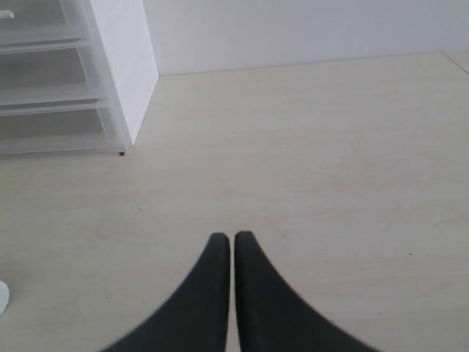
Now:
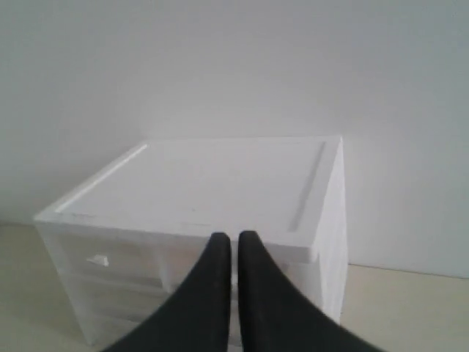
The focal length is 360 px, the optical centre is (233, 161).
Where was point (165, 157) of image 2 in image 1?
out of view
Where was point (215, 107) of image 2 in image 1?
out of view
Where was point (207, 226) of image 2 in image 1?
out of view
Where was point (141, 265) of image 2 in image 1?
out of view
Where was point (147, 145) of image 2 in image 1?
out of view
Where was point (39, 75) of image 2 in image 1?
out of view
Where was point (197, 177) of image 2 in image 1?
out of view
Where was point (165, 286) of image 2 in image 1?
out of view
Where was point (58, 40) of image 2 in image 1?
out of view
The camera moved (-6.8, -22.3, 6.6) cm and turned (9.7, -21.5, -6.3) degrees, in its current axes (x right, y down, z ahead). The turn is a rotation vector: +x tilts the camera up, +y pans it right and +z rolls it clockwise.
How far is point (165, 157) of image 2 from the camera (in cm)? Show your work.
In image 1: out of view, so can't triangulate
Estimated depth: about 57.7 cm
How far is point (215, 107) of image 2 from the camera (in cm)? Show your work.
In image 1: out of view, so can't triangulate
Estimated depth: about 57.9 cm
